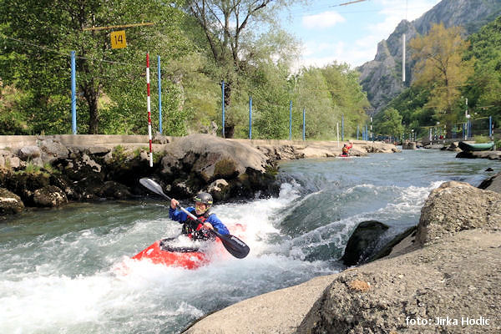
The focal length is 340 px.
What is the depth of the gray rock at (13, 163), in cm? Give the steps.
Edge pixels: (4, 163), (21, 163)
True size ≈ 35.8 cm
Size in pixels = 21 − 4 = 17 px
Depth = focal length × true size ÷ size in pixels = 340 × 35.8 ÷ 17 = 716.0 cm
